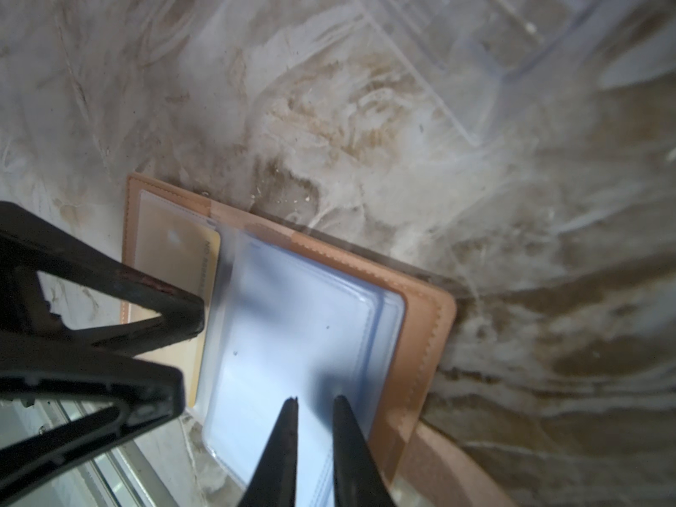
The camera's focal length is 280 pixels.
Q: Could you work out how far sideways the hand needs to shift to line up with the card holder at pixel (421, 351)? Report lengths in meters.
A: Right: 0.032 meters
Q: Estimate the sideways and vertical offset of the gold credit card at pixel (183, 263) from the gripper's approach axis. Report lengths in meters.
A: Left: 0.061 meters / up: 0.023 meters
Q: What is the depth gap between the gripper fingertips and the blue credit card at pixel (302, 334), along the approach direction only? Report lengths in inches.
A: 0.7 inches
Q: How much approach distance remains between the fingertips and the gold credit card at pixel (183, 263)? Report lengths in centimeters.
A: 5.5 centimeters
